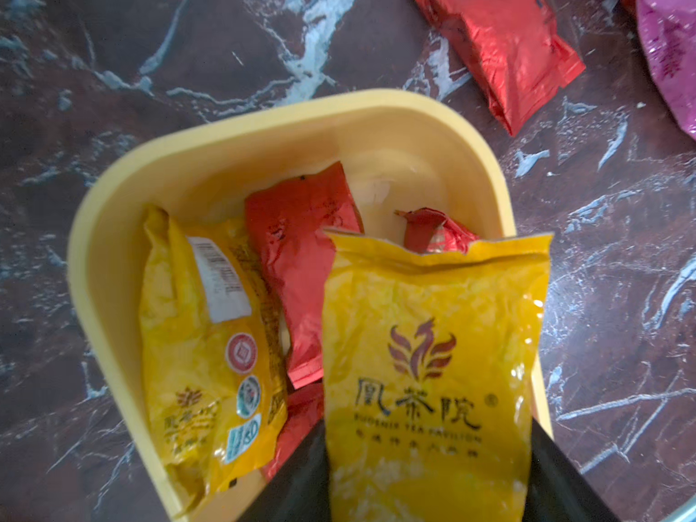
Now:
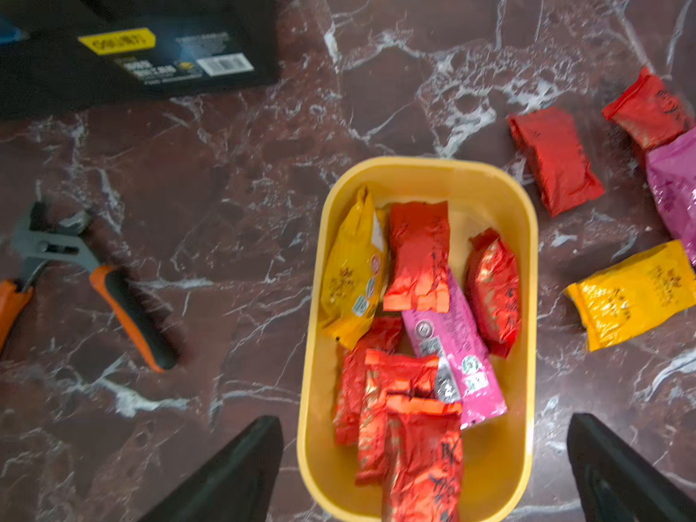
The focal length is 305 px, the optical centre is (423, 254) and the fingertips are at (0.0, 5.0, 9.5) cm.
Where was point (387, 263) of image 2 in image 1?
[271, 315]
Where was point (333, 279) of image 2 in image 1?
[170, 418]
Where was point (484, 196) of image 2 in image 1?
[398, 139]
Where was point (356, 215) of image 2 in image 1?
[162, 277]
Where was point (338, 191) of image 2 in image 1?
[89, 240]
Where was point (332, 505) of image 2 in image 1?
out of view
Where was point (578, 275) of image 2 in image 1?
[560, 207]
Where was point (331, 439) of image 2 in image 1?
out of view
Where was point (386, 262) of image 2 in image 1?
[266, 320]
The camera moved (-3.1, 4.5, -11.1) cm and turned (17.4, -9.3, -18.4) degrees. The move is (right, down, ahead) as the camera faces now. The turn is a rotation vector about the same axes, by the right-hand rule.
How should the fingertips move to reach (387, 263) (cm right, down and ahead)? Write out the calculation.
In image 1: (271, 315)
Lens distortion: small
Corrected for the turn = (271, 315) rotated by (-17.4, 9.3, 18.4) degrees = (292, 364)
Shift in y = 364 - 263 = 101 px
Pixels from centre = 364 - 254 = 110 px
Depth = (focal length × move down - pixels from centre × move ahead) / shift = (305 × 4.5 - 110 × (-11.1)) / 101 = (1372.5 - (-1221)) / 101 = 2593.5 / 101 = 25.7 cm
Right of the camera = (x - centre x) × depth / focal length = (387 - 423) × 25.7 / 305 = -3.0 cm
Down from the camera = (y - centre y) × depth / focal length = (263 - 254) × 25.7 / 305 = 0.8 cm
Offset = (right, down, depth) - fingertips = (-3.0, 0.8, 25.7) - (0.0, 5.0, 9.5) = (-3.0, -4.2, 16.2) cm
Would the fingertips close on that exact spot? no
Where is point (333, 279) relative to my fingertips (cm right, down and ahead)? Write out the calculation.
In image 1: (170, 418)
Lens distortion: small
Corrected for the turn = (170, 418) rotated by (-17.4, 9.3, 18.4) degrees = (156, 433)
Shift in x = 156 - 333 = -177 px
Pixels from centre = 156 - 423 = -267 px
Depth = (focal length × move right - pixels from centre × move ahead) / shift = (305 × (-3.1) - (-267) × (-11.1)) / (-177) = (-945.5 - 2963.7) / (-177) = -3909.2 / (-177) = 22.1 cm
Right of the camera ≈ -6.5 cm
Down from the camera ≈ 1.6 cm
Offset = (right, down, depth) - fingertips = (-6.5, 1.6, 22.1) - (0.0, 5.0, 9.5) = (-6.5, -3.4, 12.6) cm
Would the fingertips close on that exact spot? no
